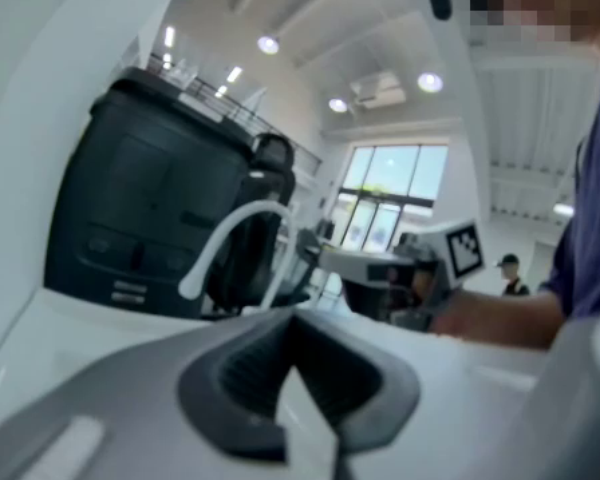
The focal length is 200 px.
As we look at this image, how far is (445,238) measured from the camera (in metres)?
0.19

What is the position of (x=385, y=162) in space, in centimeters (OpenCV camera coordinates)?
(254.8, -224.5, 542.3)

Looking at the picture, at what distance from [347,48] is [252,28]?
8.465 feet

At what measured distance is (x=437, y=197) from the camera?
4.11 m

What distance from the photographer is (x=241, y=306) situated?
89.8 centimetres

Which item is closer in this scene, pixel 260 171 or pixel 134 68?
pixel 134 68

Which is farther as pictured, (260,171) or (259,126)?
(259,126)

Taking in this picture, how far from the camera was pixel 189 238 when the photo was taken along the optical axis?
1.923 ft

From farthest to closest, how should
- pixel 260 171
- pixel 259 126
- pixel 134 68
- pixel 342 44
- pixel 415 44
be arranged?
pixel 259 126
pixel 342 44
pixel 415 44
pixel 260 171
pixel 134 68

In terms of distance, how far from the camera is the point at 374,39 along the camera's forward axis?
292.1 cm

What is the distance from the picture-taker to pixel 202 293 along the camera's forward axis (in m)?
0.73

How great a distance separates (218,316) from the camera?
1122 millimetres

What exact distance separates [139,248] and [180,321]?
0.26 m

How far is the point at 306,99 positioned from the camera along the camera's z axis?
543.9 cm

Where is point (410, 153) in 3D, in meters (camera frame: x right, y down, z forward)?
(3.124, -2.348, 4.897)

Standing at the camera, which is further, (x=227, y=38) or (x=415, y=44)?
(x=227, y=38)

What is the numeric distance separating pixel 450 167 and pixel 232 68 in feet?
20.17

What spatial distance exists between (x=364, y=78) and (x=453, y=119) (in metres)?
2.46

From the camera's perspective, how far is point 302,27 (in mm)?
3159

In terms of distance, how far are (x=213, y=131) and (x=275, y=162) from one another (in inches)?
13.17

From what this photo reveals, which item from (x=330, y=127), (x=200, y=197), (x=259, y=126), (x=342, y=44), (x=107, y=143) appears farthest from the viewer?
(x=330, y=127)

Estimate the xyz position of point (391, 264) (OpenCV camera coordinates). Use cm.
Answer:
(9.7, 2.7, 20.5)

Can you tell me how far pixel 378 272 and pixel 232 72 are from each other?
6249mm
